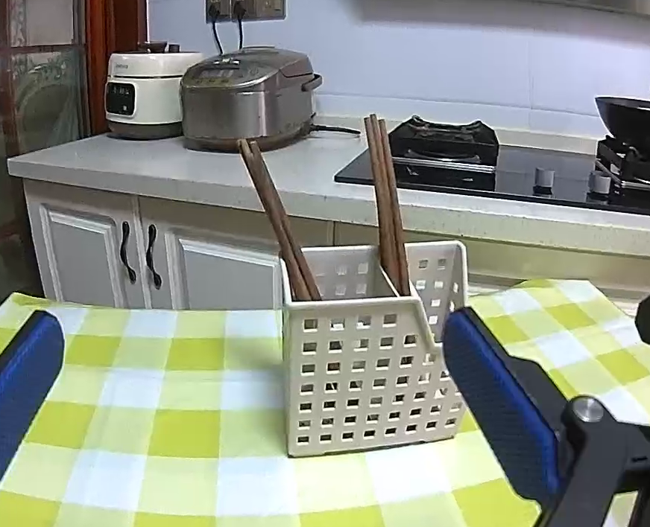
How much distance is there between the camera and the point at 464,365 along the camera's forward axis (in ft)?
0.372

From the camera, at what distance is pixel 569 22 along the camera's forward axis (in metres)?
0.932

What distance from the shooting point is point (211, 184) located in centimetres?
72.4

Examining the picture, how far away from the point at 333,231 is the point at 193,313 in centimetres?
27.2

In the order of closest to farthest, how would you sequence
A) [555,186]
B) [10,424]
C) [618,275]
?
1. [10,424]
2. [618,275]
3. [555,186]

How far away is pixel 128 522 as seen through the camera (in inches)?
10.47

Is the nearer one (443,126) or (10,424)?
(10,424)

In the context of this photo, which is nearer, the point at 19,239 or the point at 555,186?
the point at 555,186

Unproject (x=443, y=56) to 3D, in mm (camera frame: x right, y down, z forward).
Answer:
(321, -514, 1069)

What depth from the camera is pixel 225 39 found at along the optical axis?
121.5cm

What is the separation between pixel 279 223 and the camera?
33.2cm

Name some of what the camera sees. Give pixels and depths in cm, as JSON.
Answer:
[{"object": "kitchen counter", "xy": [316, 173], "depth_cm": 78.6}, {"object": "white perforated utensil caddy", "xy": [368, 366], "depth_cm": 30.8}, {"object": "gas hob", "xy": [540, 173], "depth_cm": 67.4}, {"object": "green-and-white checked cloth", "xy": [182, 485], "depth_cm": 30.6}]

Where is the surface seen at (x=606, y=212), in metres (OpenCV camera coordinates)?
(0.432, -0.057, 0.605)

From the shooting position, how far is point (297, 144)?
3.353ft

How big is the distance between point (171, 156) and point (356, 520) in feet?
2.665

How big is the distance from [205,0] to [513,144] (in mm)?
976

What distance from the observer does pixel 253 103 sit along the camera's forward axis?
87.7 centimetres

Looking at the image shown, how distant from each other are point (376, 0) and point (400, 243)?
3.193 ft
